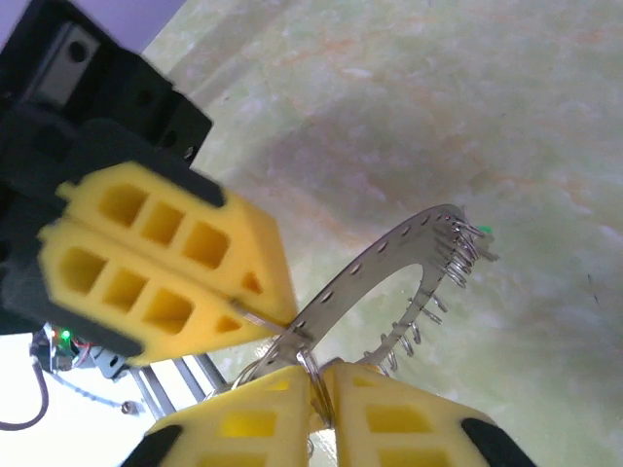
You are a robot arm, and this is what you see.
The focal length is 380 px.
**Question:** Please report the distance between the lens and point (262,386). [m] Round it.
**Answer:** 0.08m

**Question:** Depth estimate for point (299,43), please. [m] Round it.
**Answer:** 0.38m

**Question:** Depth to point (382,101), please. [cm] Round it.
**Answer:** 32cm

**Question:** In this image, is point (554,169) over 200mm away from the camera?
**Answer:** yes

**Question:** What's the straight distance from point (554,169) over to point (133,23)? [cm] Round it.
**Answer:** 58cm

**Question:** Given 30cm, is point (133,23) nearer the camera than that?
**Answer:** no

